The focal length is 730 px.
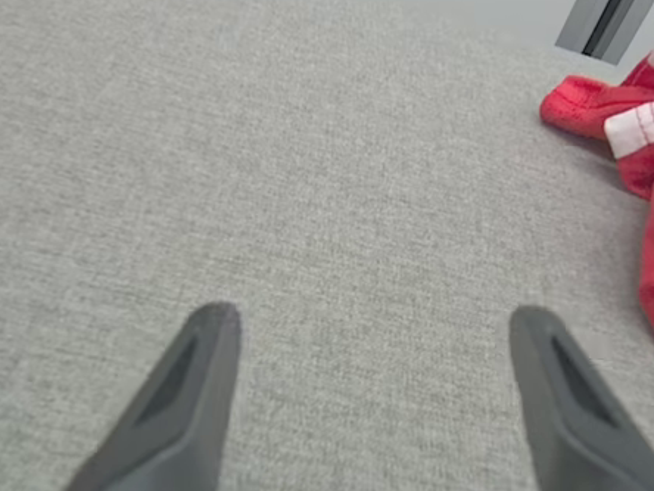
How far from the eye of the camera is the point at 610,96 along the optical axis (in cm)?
27.2

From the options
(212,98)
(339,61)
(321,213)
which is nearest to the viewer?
(321,213)

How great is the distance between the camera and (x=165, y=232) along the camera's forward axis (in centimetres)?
19.3

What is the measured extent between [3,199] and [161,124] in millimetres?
55

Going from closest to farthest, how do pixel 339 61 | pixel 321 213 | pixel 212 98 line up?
1. pixel 321 213
2. pixel 212 98
3. pixel 339 61

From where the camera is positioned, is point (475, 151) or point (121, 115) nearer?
point (121, 115)

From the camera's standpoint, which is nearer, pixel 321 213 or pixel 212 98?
pixel 321 213

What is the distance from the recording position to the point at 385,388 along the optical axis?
16.9 cm

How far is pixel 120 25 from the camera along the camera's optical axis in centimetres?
26.9

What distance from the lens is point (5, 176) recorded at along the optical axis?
195 mm

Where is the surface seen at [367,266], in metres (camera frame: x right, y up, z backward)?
(0.011, -0.006, -0.199)

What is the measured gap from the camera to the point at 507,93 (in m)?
0.304

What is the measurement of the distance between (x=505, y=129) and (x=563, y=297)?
0.304 feet

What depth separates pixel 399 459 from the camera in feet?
0.511

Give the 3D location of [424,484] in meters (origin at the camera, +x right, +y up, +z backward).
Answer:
(0.021, -0.051, -0.153)

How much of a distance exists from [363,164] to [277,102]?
4.0 centimetres

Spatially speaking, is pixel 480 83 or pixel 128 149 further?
pixel 480 83

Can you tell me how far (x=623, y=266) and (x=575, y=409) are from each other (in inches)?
6.24

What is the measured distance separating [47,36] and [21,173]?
0.076 metres

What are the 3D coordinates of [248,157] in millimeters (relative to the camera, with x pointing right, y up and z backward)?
(-23, 26, -224)

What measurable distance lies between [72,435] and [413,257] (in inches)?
4.01

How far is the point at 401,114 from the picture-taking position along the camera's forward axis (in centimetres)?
26.7

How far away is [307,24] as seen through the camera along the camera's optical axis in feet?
1.010
